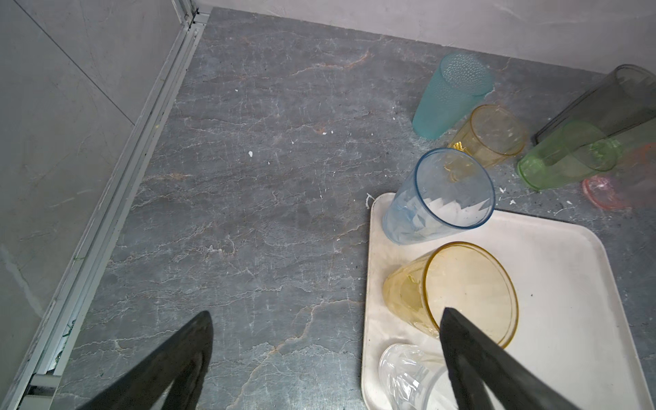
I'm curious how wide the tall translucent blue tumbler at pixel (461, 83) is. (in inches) 2.8
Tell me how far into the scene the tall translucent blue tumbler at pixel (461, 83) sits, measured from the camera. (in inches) 13.0
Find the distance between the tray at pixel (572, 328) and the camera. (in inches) 12.9
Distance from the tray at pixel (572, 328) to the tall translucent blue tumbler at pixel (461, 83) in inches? 14.4
